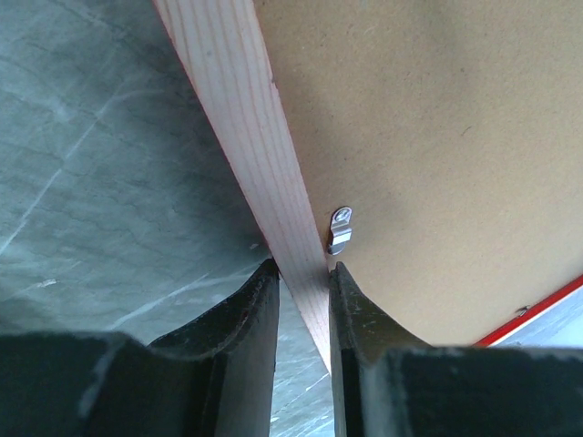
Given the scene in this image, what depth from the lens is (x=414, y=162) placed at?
0.464 ft

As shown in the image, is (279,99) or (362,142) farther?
(362,142)

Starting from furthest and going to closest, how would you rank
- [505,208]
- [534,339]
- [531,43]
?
[534,339], [505,208], [531,43]

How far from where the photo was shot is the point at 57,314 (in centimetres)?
12.6

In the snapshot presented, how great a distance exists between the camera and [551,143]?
0.171m

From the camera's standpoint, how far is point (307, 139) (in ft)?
0.376

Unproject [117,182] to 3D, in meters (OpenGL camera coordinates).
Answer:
(-0.044, 0.009, -0.104)

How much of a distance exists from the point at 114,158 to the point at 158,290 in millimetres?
56

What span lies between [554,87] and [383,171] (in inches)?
3.02

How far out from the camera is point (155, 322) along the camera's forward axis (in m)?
0.150

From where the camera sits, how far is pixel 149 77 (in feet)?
0.293

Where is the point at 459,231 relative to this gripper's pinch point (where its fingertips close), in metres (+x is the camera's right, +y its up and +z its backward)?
(0.080, 0.012, -0.045)

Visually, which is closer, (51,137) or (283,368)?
(51,137)

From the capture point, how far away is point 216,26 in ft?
0.260

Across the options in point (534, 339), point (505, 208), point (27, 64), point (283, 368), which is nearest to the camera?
point (27, 64)

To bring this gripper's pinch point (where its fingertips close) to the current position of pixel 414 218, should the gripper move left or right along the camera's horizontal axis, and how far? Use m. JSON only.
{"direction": "right", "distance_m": 0.048}

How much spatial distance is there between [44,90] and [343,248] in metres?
0.113

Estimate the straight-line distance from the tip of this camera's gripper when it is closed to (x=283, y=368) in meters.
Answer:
0.108

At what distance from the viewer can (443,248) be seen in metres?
0.200

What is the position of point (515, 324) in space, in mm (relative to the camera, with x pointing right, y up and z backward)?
(224, -106, -373)

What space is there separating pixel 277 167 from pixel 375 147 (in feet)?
0.125

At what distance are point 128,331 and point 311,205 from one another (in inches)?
3.19

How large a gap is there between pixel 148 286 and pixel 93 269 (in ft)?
0.065

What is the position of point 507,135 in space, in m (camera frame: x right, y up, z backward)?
(0.088, 0.034, -0.153)

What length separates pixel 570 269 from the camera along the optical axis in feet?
1.132

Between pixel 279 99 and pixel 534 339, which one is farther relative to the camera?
pixel 534 339

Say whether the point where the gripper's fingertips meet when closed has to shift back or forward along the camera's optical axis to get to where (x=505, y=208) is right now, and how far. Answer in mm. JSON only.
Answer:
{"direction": "forward", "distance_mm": 49}
